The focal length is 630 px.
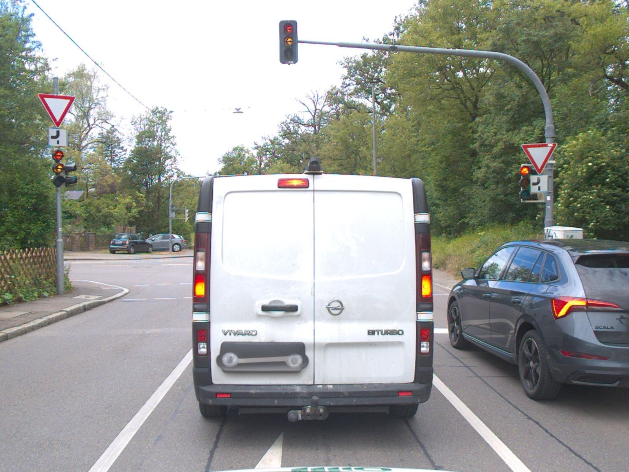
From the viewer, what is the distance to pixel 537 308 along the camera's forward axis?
6231mm

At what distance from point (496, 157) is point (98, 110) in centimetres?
4992

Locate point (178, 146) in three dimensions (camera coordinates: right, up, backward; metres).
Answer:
(-14.58, 9.13, -67.85)

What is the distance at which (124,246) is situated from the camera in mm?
44394

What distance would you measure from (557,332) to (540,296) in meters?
0.56

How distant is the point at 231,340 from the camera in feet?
15.1

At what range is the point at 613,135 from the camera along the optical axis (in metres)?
19.9

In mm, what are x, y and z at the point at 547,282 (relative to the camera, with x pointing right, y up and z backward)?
(2279, -435, -6244)

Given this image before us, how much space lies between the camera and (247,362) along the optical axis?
15.0 feet

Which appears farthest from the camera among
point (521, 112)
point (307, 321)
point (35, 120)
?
point (521, 112)

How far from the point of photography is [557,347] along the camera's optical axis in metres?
5.58

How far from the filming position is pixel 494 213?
28547mm

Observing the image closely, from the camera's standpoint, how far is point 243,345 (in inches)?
178

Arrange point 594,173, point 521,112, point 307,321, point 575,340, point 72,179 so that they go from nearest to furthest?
point 307,321 → point 575,340 → point 594,173 → point 521,112 → point 72,179

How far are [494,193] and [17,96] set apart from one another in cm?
1907

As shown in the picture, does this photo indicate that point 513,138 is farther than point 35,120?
Yes

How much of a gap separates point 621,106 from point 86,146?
55581 mm

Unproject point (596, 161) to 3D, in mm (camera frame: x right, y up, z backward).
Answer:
(8399, 2117, -19006)

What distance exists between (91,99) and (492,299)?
6344 centimetres

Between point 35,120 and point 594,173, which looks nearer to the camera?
point 35,120

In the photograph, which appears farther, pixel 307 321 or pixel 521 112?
pixel 521 112

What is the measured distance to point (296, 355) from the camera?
4554 millimetres

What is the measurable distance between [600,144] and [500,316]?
14.3 meters
